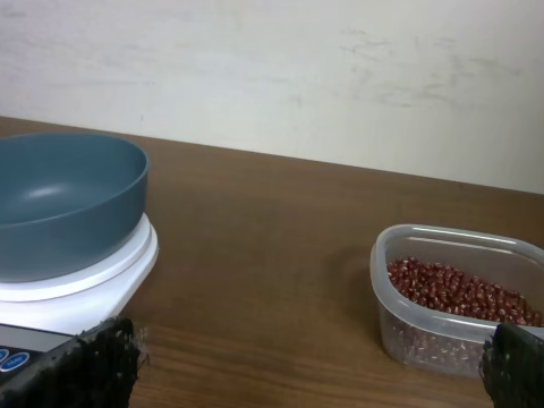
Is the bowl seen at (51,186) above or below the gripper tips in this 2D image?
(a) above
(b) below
a
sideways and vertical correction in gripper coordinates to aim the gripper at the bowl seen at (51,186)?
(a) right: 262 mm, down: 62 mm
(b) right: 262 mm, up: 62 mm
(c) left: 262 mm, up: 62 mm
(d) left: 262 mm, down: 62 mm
d
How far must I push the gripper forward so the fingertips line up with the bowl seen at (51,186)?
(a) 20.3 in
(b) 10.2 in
b
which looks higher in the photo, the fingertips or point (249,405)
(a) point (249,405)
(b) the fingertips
b
